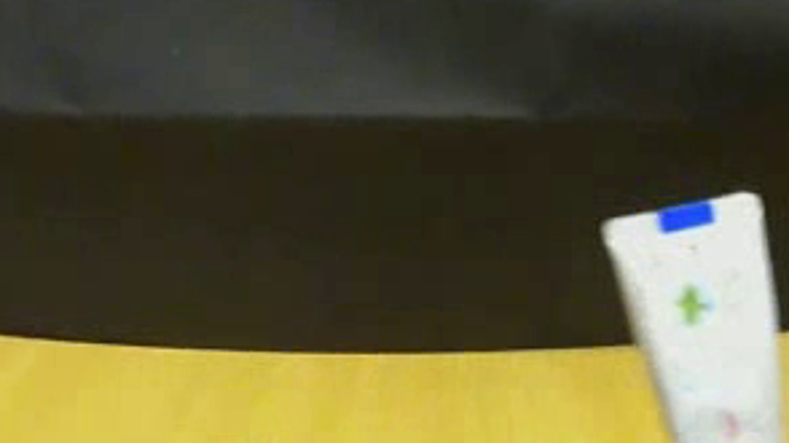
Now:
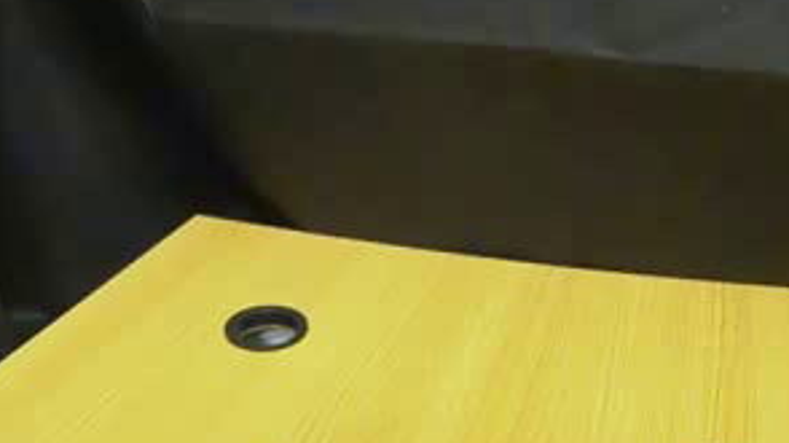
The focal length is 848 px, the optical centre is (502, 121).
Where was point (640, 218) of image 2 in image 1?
[118, 285]
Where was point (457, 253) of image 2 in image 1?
out of view
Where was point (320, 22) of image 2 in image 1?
out of view
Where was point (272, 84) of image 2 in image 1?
out of view
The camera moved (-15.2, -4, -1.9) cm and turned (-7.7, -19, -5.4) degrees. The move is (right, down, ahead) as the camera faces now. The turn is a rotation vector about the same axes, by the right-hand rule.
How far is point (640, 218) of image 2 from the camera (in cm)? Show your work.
In image 1: (118, 285)
Lens distortion: too large to triangulate
Depth by eye ~ 51.7 cm
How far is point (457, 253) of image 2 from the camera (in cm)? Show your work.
In image 1: out of view, so can't triangulate
Depth by eye ~ 55.6 cm
